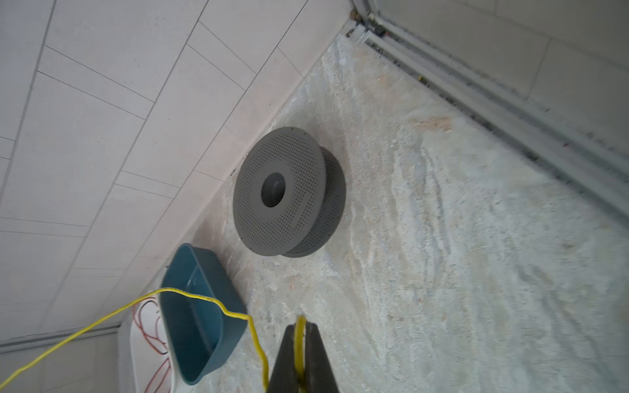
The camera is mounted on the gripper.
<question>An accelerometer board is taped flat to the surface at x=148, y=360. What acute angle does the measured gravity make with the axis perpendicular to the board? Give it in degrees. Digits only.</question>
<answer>80</answer>
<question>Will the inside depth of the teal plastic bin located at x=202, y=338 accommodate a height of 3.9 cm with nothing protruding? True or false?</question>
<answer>True.</answer>
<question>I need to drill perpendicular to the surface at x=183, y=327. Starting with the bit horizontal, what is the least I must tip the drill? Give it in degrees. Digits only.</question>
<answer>8</answer>
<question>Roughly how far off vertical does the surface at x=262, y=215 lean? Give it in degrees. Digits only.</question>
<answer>87</answer>
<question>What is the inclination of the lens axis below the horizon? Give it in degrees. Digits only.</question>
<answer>54</answer>
